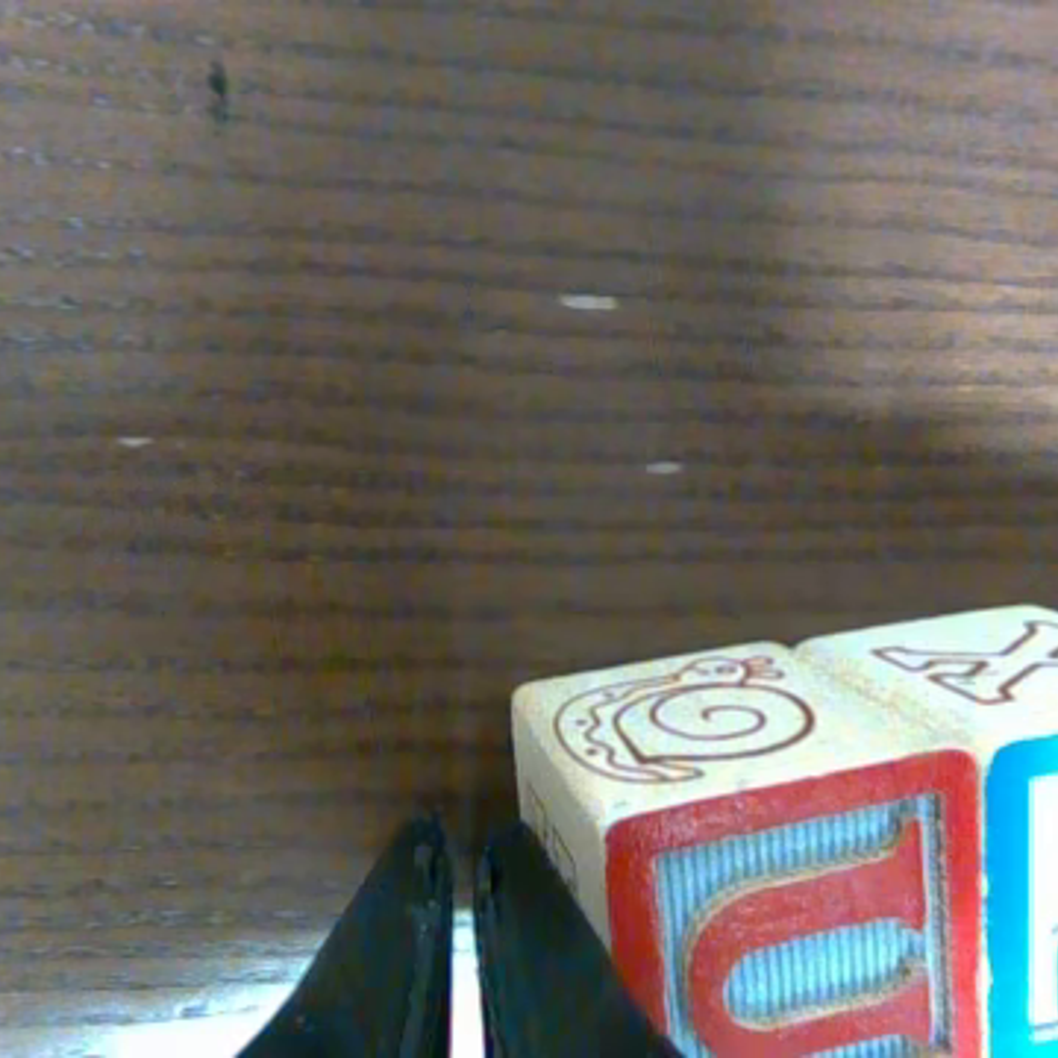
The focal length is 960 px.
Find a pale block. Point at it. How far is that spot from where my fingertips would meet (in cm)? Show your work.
Where the fingertips would meet: pixel (454, 869), depth: about 9.5 cm
Pale block: pixel (747, 809), depth: about 7.2 cm
Forward = object depth - fingertip depth = 7.2 - 9.5 = -2.3 cm
Right of the fingertips: about 2.2 cm
Down from the fingertips: about -1.3 cm
Total distance = sqrt(forward^2 + right^2 + down^2) = sqrt((-2.3)^2 + 2.2^2 + (-1.3)^2) = 3.4 cm
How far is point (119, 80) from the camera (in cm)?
8.2
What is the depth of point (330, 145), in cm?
8.6
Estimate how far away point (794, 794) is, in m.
0.072
